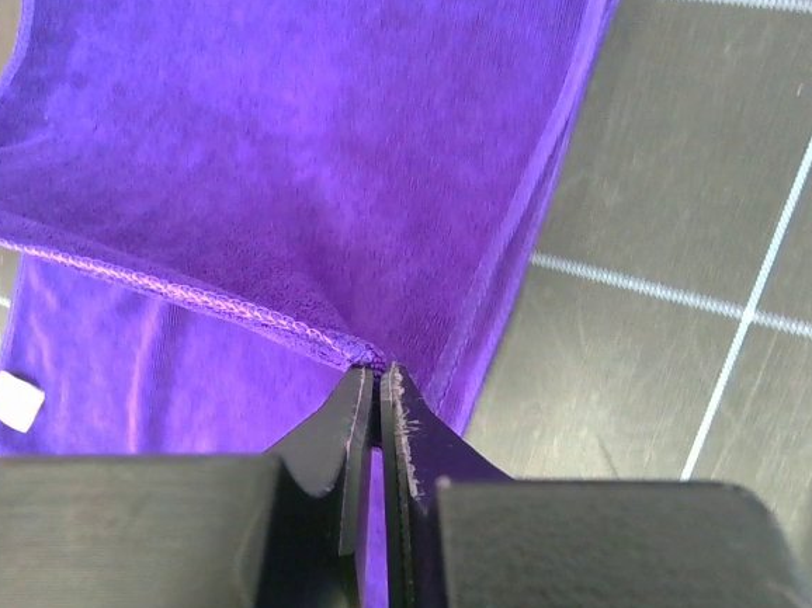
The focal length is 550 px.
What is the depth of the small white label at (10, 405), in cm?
33.9
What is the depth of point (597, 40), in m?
0.207
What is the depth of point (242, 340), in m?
0.262
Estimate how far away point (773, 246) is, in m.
0.199
